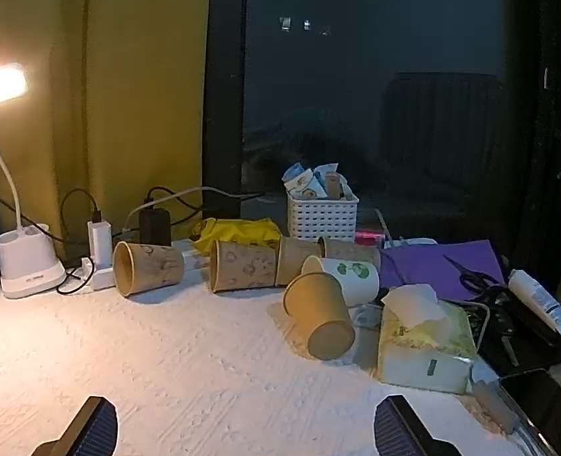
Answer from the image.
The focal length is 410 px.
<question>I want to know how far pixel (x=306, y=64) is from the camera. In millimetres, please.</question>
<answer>705 mm</answer>
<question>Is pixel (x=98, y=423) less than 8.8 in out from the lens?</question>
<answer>Yes</answer>
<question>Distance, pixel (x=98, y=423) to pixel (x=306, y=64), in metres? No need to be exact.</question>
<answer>0.71 m</answer>
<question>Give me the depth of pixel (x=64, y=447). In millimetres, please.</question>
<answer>75 mm</answer>
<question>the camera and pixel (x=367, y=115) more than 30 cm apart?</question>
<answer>Yes</answer>
